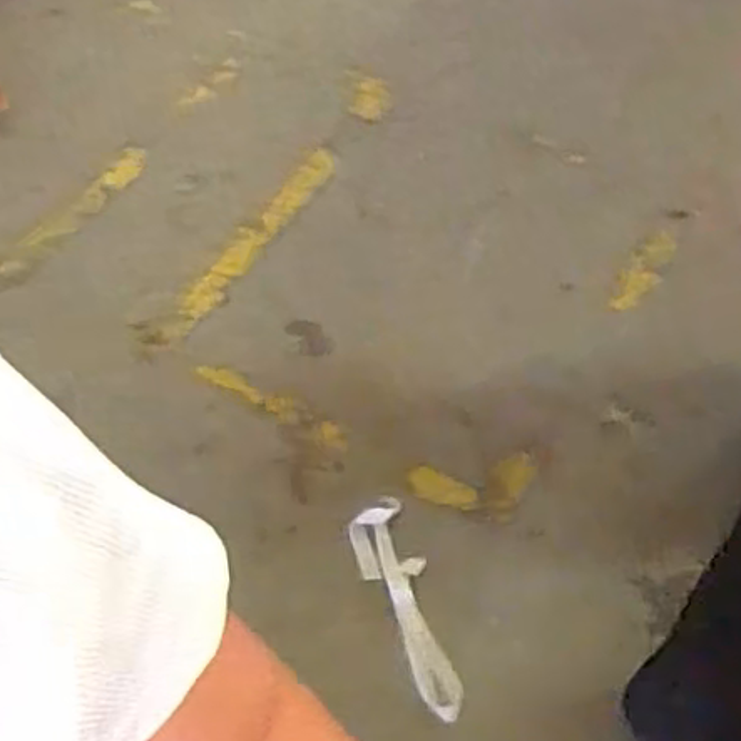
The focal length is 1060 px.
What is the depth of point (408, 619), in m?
0.989
